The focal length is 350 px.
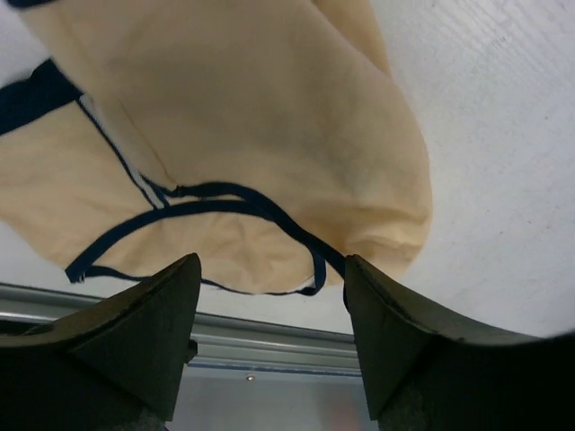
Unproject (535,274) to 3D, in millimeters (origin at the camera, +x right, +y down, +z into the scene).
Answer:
(231, 51, 323)

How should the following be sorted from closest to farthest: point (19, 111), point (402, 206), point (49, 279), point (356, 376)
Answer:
1. point (19, 111)
2. point (402, 206)
3. point (49, 279)
4. point (356, 376)

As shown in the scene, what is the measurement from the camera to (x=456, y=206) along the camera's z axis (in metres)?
0.226

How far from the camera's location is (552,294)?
368 millimetres

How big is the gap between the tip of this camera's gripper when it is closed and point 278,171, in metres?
0.042

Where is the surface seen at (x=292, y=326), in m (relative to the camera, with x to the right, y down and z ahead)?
(0.006, 0.098, 0.325)

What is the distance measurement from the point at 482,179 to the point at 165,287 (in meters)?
0.191

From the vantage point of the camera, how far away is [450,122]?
0.174 m

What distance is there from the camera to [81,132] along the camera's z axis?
0.145 meters

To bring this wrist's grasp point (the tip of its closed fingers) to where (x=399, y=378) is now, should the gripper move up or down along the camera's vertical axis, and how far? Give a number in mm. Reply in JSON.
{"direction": "down", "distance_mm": 19}

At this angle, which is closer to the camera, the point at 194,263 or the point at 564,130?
the point at 194,263

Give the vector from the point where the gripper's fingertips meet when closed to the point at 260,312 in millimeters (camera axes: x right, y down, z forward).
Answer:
(-16, 59, 142)

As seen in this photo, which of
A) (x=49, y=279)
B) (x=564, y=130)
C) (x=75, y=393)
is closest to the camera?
(x=75, y=393)

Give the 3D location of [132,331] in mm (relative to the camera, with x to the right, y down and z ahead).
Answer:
(-37, 27, 84)

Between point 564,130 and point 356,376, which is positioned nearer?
point 564,130

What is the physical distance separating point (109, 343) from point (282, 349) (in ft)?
1.010

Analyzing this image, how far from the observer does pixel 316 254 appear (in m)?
0.231

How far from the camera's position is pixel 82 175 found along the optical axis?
0.160m

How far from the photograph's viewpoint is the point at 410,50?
14.3 cm

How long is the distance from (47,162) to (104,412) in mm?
121

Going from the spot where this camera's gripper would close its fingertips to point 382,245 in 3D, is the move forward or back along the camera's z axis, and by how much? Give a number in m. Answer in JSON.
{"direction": "forward", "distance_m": 0.028}

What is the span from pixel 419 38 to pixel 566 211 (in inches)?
7.81

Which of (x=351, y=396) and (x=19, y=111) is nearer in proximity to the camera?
(x=19, y=111)

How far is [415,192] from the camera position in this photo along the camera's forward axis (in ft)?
0.532

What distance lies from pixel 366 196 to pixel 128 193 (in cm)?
11.5

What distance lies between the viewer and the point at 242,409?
0.475 m

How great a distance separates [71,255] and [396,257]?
0.170 meters
